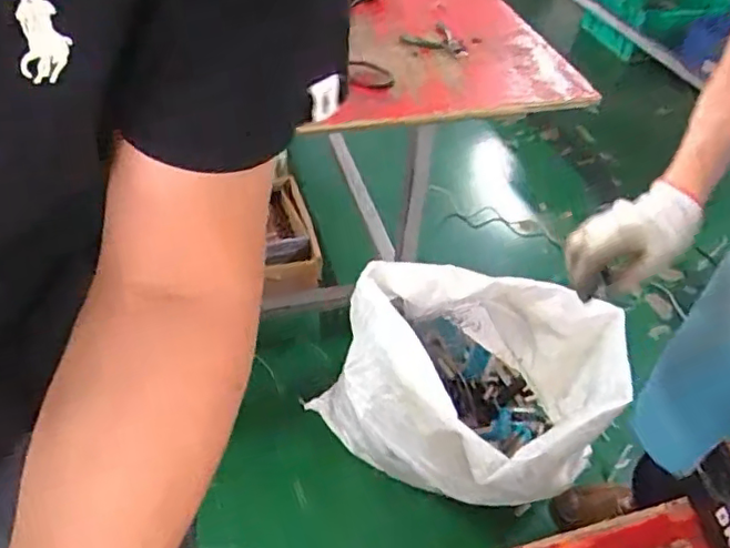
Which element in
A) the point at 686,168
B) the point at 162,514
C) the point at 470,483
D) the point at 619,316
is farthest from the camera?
the point at 619,316

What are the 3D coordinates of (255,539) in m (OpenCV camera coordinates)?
(-0.210, 0.511, 1.245)

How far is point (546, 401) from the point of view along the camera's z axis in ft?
4.290

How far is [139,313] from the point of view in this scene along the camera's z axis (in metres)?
0.316

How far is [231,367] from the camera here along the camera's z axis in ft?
1.080

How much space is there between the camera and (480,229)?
2.079 metres

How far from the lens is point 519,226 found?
6.671ft

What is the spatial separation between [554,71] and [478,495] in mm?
684

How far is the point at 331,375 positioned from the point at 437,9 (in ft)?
2.601

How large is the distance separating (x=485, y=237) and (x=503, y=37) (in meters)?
0.975

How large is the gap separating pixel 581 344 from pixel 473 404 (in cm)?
27.8

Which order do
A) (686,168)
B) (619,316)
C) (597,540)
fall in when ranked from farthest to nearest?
(619,316), (686,168), (597,540)

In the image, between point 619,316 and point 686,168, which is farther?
point 619,316

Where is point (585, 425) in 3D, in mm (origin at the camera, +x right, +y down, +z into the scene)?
(390, 268, 1147)

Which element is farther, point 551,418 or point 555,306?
point 551,418

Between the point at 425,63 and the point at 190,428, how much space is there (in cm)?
85.2

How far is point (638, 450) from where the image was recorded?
136.8 cm

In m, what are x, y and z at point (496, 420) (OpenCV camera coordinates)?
(0.275, 0.307, 1.352)

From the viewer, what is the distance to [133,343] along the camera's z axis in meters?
0.316

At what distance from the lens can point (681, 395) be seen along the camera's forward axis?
0.860 metres

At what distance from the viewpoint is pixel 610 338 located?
115.0 cm

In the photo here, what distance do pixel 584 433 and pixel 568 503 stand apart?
0.769 feet

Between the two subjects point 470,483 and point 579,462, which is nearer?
point 470,483
